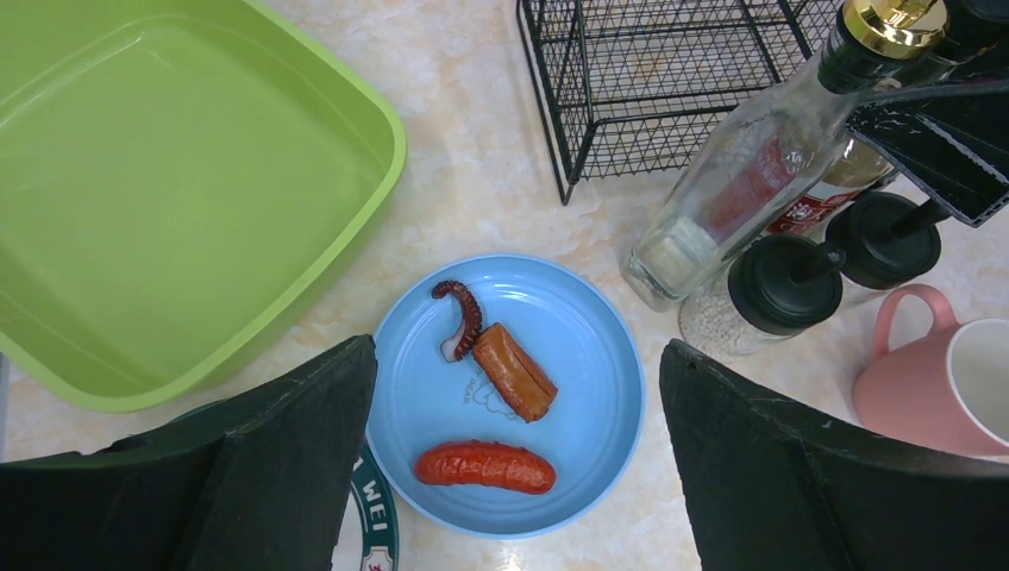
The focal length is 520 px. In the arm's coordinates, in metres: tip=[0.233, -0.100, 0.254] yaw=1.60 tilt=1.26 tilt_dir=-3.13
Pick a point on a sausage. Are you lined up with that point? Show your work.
Sausage: at (495, 464)
Going straight down, the gripper lands at: (494, 437)
Offset right in the image: about 0.000 m
Offset up in the image: about -0.020 m
Image right, in the arm's axes = (cos(yaw), sin(yaw)) = (cos(1.60), sin(1.60)) = (-0.029, 1.000)
Image up, in the arm's axes = (-sin(yaw), cos(yaw)) = (-1.000, -0.029)
Move = offset right * image right + offset up * image up = 0.000 * (-0.029, 1.000) + (-0.020) * (-1.000, -0.029) = (0.020, 0.001) m
Goal = tip + move = (0.233, -0.100) + (0.020, 0.001) = (0.253, -0.099) m
Length of the move = sqrt(0.020^2 + 0.001^2) = 0.02002 m
Lined up (within 0.02 m)? 0.02002 >= 0.02, so no
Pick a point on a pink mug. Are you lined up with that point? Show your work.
Pink mug: at (929, 395)
Going straight down, the gripper lands at: (494, 437)
Offset right in the image: about 0.271 m
Offset up in the image: about 0.018 m
Image right, in the arm's axes = (cos(yaw), sin(yaw)) = (cos(1.60), sin(1.60)) = (-0.029, 1.000)
Image up, in the arm's axes = (-sin(yaw), cos(yaw)) = (-1.000, -0.029)
Move = offset right * image right + offset up * image up = 0.271 * (-0.029, 1.000) + 0.018 * (-1.000, -0.029) = (-0.026, 0.270) m
Goal = tip + move = (0.233, -0.100) + (-0.026, 0.270) = (0.207, 0.170) m
Length of the move = sqrt((-0.026)^2 + 0.270^2) = 0.271 m
Lined up (within 0.02 m)? 0.271 >= 0.02, so no
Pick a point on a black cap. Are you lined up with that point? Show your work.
Black cap: at (783, 274)
Going straight down, the gripper lands at: (494, 437)
Offset right in the image: about 0.172 m
Offset up in the image: about 0.085 m
Image right, in the arm's axes = (cos(yaw), sin(yaw)) = (cos(1.60), sin(1.60)) = (-0.029, 1.000)
Image up, in the arm's axes = (-sin(yaw), cos(yaw)) = (-1.000, -0.029)
Move = offset right * image right + offset up * image up = 0.172 * (-0.029, 1.000) + 0.085 * (-1.000, -0.029) = (-0.090, 0.170) m
Goal = tip + move = (0.233, -0.100) + (-0.090, 0.170) = (0.143, 0.070) m
Length of the move = sqrt((-0.090)^2 + 0.170^2) = 0.192 m
Lined up (within 0.02 m)? 0.192 >= 0.02, so no
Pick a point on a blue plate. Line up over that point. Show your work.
Blue plate: at (439, 405)
Going straight down, the gripper lands at: (494, 437)
Offset right in the image: about -0.040 m
Offset up in the image: about 0.022 m
Image right, in the arm's axes = (cos(yaw), sin(yaw)) = (cos(1.60), sin(1.60)) = (-0.029, 1.000)
Image up, in the arm's axes = (-sin(yaw), cos(yaw)) = (-1.000, -0.029)
Move = offset right * image right + offset up * image up = -0.040 * (-0.029, 1.000) + 0.022 * (-1.000, -0.029) = (-0.021, -0.041) m
Goal = tip + move = (0.233, -0.100) + (-0.021, -0.041) = (0.212, -0.141) m
Length of the move = sqrt((-0.021)^2 + (-0.041)^2) = 0.046 m
Lined up before moving (within 0.02 m)? 0.046 >= 0.02, so no
